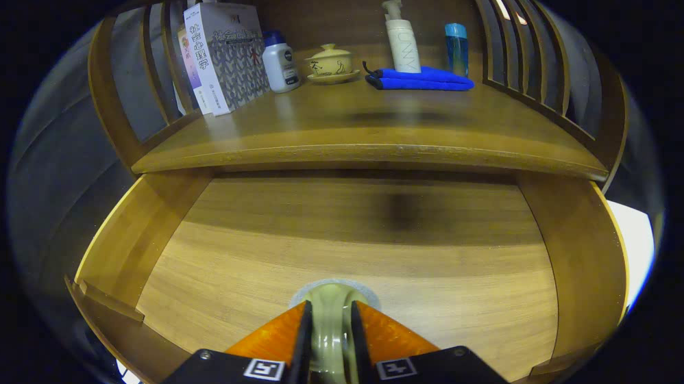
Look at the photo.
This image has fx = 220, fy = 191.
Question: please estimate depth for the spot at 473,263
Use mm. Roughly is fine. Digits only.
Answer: 177

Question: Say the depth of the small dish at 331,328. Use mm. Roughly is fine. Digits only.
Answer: 106

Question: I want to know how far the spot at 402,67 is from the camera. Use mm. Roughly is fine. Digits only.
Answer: 299

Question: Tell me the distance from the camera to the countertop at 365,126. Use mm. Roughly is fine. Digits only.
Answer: 165

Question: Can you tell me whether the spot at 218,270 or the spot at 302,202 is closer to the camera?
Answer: spot at 218,270

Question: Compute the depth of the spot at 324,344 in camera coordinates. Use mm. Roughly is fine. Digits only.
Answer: 95

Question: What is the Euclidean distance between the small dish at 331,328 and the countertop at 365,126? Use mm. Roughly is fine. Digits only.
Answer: 160

